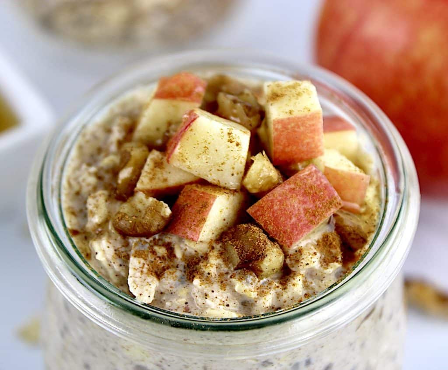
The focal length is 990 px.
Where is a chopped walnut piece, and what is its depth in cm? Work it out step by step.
Pixel: (253, 250)
Edge pixels: (225, 232), (281, 269)
Size in pixels = √((281 - 225)² + (269 - 232)²) = 67 px
Physical size ≈ 1.5 cm
Depth = focal length × physical size / size in pixels = 990 × 1.5 / 67 = 22.2 cm
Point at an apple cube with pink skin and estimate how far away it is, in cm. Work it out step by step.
Pixel: (296, 206)
Edge pixels: (261, 227), (330, 185)
Size in pixels = √((330 - 261)² + (227 - 185)²) = 81 px
Physical size ≈ 1.8 cm
Depth = focal length × physical size / size in pixels = 990 × 1.8 / 81 = 22.0 cm
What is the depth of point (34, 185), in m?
0.25
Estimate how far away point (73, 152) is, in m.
0.26
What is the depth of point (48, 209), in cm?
23.9
